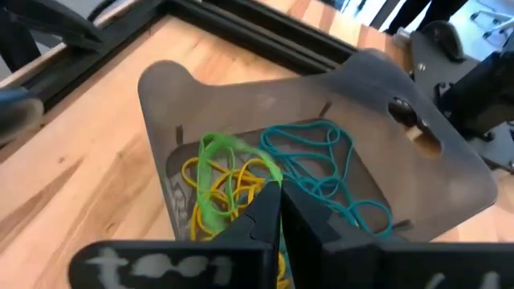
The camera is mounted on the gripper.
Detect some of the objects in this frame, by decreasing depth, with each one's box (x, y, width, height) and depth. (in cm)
- black metal frame: [7, 0, 350, 110], 30.1 cm
- teal rubber band: [259, 120, 134, 117], 21.8 cm
- yellow rubber band: [181, 157, 108, 132], 19.9 cm

